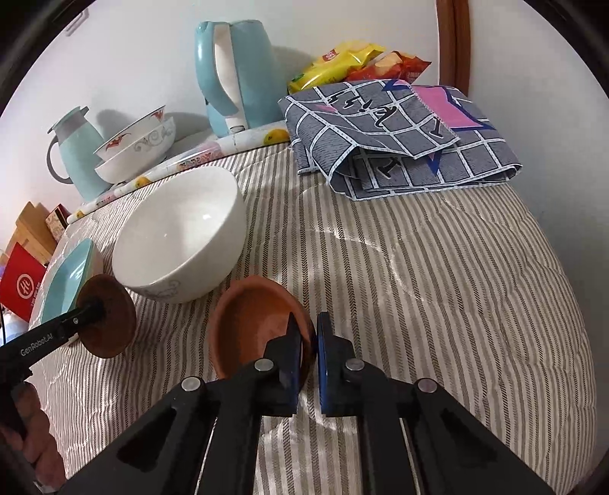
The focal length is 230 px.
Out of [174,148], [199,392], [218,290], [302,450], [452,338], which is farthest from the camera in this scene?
[174,148]

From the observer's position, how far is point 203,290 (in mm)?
148

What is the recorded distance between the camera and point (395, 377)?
123mm

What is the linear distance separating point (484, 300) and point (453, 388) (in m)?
0.071

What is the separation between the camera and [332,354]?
8.7cm

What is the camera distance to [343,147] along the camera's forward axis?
0.559ft

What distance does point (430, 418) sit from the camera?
1.96 inches

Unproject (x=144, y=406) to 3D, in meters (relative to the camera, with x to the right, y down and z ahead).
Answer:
(-0.132, 0.118, 0.124)

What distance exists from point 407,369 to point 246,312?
0.104 metres

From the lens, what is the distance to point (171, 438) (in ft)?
0.134

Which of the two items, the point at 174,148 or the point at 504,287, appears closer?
the point at 504,287

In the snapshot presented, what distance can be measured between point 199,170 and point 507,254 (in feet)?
0.945

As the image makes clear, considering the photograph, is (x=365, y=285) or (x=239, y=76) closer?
(x=365, y=285)

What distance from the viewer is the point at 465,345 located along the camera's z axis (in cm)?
12.4

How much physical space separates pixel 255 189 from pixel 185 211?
8.4 centimetres

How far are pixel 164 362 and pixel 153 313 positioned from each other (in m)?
0.051

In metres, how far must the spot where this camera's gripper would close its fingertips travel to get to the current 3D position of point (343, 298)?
0.040

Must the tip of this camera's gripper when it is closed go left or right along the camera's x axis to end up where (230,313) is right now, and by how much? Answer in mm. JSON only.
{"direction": "left", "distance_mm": 46}

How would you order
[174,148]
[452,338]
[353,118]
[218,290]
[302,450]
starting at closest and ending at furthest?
[302,450], [452,338], [218,290], [353,118], [174,148]

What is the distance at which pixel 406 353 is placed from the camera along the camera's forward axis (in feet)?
0.428

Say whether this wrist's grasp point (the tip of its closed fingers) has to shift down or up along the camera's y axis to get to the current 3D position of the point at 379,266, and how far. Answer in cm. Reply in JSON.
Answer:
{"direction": "up", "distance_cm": 3.1}

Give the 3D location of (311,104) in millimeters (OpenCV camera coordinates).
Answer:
(2, -183, 233)

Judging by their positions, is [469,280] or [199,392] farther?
[469,280]

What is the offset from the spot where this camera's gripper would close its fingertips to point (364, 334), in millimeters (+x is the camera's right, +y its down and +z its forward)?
(35, 12, 14)

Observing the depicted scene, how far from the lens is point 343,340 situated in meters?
0.096

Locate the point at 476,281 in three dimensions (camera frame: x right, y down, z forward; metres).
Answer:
(0.129, 0.018, 0.147)

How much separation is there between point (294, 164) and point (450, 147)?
188 millimetres
